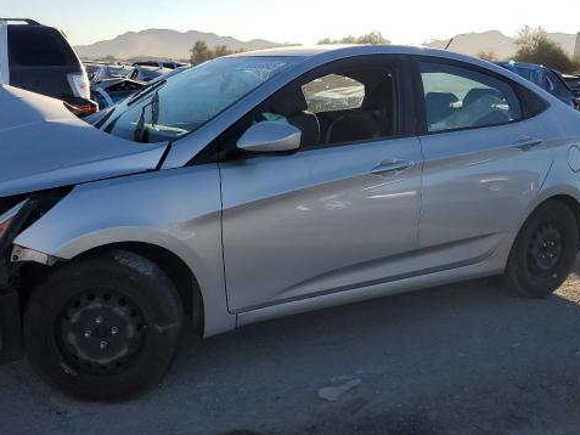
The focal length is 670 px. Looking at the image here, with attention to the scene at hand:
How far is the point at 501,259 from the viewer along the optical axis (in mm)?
4599

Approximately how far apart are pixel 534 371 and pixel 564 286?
168 cm

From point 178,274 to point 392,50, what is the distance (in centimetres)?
194

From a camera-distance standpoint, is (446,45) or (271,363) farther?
(446,45)

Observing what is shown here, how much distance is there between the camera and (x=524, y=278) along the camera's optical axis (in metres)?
4.79

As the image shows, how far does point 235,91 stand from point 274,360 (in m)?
1.57

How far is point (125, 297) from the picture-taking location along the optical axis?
321 centimetres

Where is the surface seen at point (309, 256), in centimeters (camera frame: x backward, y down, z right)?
(-369, 22, 11)

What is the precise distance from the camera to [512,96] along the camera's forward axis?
466cm

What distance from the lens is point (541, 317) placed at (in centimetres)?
463

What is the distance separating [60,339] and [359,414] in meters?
1.51

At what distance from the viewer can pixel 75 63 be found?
929 cm

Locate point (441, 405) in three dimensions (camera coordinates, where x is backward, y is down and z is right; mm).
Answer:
(-3455, 956, 771)

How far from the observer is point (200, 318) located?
11.5ft

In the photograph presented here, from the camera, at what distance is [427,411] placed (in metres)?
3.39

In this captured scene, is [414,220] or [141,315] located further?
[414,220]

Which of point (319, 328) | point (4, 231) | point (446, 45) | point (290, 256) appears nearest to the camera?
point (4, 231)

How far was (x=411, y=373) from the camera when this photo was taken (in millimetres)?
3793

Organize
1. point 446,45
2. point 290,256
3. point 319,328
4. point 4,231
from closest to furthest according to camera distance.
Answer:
point 4,231 < point 290,256 < point 319,328 < point 446,45

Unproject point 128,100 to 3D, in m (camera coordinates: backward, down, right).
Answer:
(-4.74, -0.84, -1.16)

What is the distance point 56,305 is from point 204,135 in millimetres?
1122

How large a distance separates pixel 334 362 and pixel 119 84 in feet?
44.9

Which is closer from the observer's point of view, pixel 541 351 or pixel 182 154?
pixel 182 154
